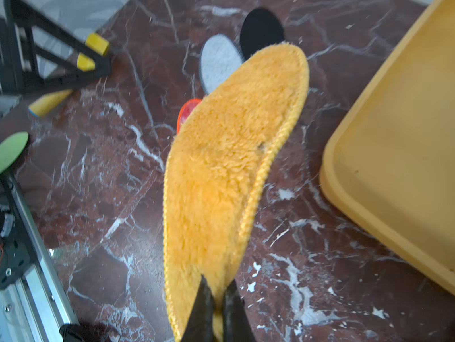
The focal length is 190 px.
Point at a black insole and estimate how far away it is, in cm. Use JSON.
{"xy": [262, 32], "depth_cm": 34.7}
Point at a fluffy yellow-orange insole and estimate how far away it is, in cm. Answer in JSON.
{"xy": [230, 139], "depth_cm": 10.4}
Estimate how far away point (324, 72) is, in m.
0.310
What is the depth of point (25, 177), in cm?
37.4
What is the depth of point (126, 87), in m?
0.385
